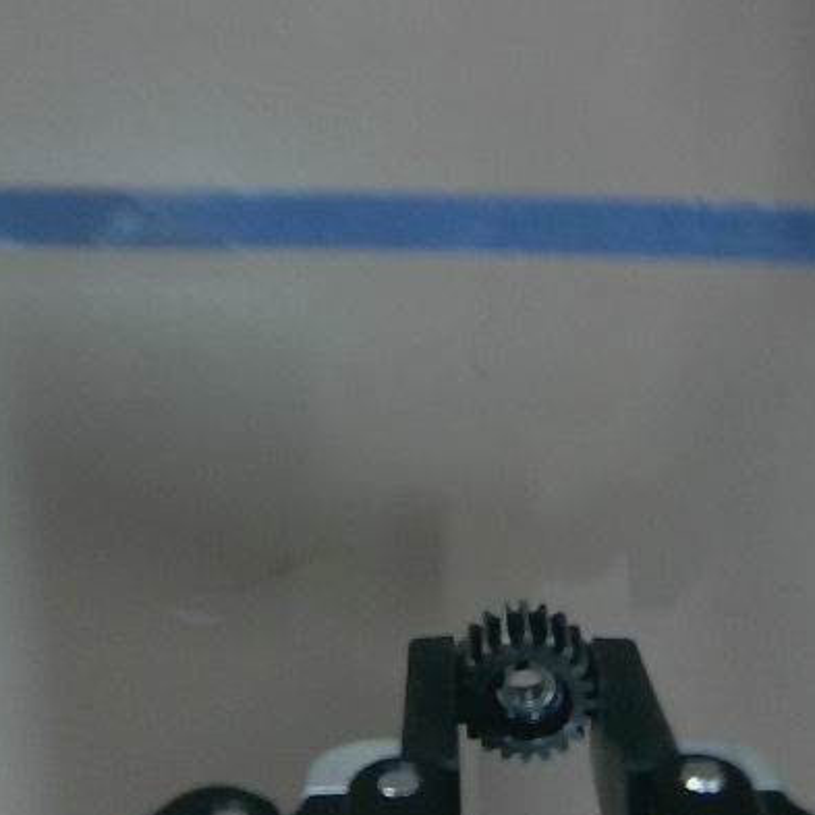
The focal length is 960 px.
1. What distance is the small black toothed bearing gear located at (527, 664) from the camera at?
It's roughly 14.8 cm from the lens.
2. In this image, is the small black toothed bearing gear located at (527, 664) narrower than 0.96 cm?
no
